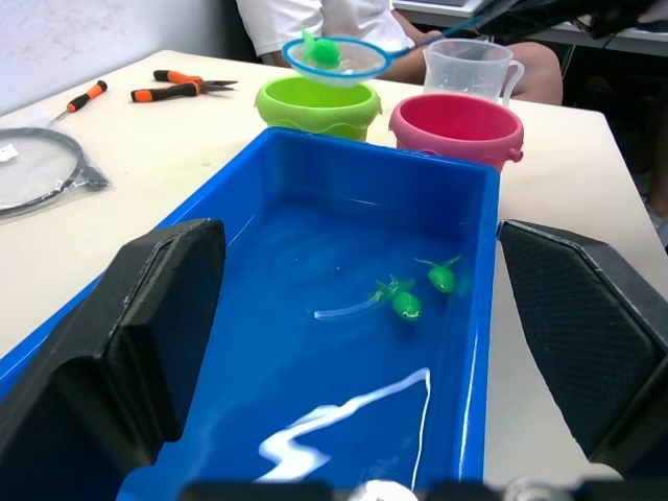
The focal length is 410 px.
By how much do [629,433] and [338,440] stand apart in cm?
16.0

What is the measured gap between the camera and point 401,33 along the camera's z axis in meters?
0.967

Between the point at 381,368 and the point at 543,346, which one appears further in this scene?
the point at 381,368

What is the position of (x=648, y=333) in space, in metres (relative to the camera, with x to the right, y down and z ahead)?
(0.045, 0.012, 0.056)

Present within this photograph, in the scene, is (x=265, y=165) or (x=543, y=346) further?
(x=265, y=165)

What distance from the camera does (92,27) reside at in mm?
622

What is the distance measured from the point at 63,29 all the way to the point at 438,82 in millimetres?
544

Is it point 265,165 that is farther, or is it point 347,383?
point 265,165

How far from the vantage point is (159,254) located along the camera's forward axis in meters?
0.069

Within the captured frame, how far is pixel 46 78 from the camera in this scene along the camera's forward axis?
573mm

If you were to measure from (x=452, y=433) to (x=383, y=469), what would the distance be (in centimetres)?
5.3

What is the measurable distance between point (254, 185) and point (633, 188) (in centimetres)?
40.5

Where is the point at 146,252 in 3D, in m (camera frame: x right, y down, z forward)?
(-0.032, 0.000, 0.070)

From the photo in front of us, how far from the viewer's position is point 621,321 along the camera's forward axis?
0.197 feet

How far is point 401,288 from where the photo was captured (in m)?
0.281

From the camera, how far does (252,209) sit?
322 millimetres

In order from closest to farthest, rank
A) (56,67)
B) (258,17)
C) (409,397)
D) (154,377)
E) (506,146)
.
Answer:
(154,377), (409,397), (506,146), (56,67), (258,17)

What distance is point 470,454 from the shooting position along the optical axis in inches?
5.51

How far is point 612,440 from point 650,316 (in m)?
0.021

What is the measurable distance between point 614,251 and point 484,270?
14.0cm

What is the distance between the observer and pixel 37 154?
0.434 meters

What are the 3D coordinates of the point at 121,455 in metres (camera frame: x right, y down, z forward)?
(-0.033, 0.032, 0.062)

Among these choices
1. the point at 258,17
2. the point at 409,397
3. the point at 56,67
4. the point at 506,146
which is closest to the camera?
the point at 409,397
